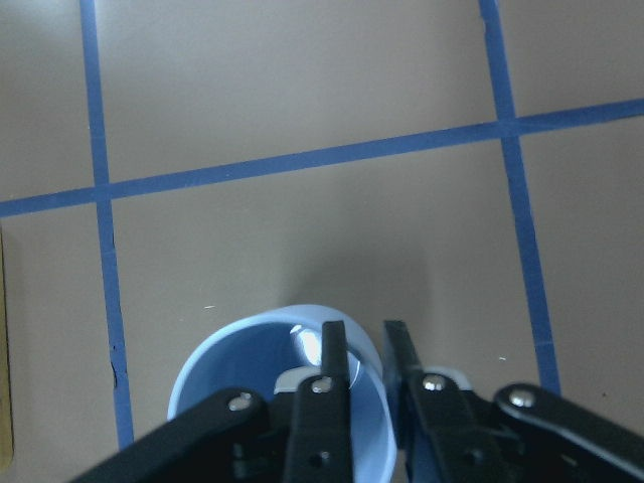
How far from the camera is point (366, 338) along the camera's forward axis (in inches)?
9.92

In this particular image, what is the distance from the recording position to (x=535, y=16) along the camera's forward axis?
0.257m

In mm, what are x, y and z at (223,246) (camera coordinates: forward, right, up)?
(275, -62, -4)

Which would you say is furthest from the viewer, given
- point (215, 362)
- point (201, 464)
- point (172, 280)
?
point (172, 280)

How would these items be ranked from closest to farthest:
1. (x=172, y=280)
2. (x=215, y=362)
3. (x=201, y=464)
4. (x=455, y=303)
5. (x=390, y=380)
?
1. (x=201, y=464)
2. (x=390, y=380)
3. (x=215, y=362)
4. (x=455, y=303)
5. (x=172, y=280)

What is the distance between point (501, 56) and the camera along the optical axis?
0.849 ft

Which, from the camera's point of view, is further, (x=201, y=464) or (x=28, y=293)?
(x=28, y=293)

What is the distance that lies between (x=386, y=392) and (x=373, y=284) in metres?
0.114

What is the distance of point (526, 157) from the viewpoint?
0.254 metres

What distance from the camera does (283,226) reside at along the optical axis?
27.0 centimetres

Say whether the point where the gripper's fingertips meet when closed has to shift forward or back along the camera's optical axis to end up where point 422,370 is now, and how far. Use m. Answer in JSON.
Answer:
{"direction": "back", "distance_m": 0.037}

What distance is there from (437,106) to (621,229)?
0.385 feet

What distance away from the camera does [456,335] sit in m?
0.255

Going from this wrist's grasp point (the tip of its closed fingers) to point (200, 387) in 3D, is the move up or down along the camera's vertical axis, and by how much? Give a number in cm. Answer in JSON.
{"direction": "down", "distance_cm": 2.2}

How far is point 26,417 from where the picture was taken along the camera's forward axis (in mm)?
286

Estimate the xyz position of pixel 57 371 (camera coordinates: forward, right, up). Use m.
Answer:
(0.285, -0.165, -0.080)

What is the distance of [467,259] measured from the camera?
0.256 meters

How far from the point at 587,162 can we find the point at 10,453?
0.375 m

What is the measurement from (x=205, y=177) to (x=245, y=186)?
0.025 metres

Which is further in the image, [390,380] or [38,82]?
[38,82]

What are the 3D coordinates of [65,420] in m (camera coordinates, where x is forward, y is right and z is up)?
(0.282, -0.159, -0.109)

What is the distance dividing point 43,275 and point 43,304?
18 mm

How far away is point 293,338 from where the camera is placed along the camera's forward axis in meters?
0.259

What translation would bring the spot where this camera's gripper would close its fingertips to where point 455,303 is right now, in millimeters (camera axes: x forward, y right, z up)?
(97, 56, 4)

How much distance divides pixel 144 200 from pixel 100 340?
8.8cm

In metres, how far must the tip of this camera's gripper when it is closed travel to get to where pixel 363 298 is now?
0.104

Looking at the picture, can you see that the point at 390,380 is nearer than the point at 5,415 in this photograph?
Yes
